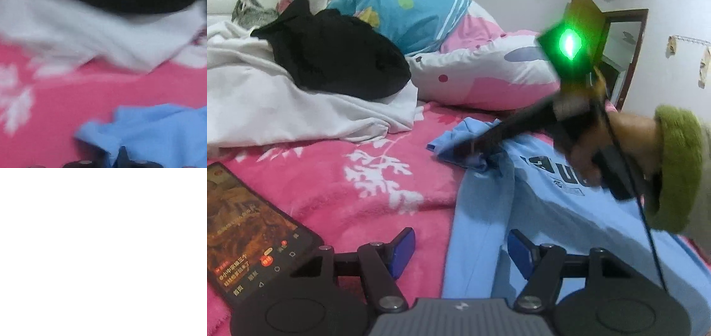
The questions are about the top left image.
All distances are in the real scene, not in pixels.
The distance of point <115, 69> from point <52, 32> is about 3.6 inches.
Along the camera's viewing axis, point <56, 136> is 8.0 inches out.
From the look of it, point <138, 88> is 10.7 inches from the camera.
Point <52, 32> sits 10.4 inches from the camera.
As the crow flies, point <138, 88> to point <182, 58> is 3.8 inches.
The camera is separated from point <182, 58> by 12.5 inches.
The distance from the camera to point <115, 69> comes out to 11.2 inches.
